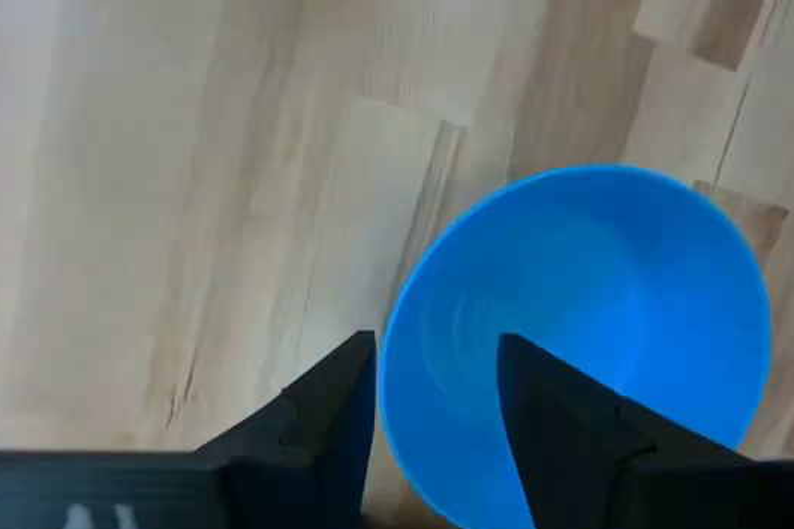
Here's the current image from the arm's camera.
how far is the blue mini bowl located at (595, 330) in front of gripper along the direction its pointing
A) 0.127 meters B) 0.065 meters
B)

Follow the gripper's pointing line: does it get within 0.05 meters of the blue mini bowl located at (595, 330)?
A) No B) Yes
A)

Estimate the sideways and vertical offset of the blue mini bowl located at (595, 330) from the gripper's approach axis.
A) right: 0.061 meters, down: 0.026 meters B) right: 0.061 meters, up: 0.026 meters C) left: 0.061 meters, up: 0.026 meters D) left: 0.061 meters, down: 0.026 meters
A)

